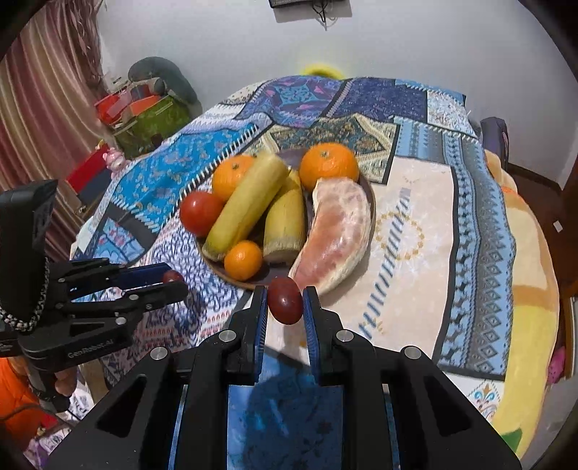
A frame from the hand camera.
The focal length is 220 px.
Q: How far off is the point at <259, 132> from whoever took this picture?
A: roughly 377 millimetres
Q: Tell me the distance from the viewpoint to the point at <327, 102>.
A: roughly 429 millimetres
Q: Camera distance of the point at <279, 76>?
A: roughly 1076 millimetres
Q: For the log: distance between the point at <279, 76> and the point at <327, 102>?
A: roughly 931 millimetres
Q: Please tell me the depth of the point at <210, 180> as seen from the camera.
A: roughly 313 millimetres
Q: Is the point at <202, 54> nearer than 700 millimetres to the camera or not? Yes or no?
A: no
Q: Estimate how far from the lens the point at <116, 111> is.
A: roughly 1038 millimetres
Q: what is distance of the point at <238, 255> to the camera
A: roughly 179 millimetres
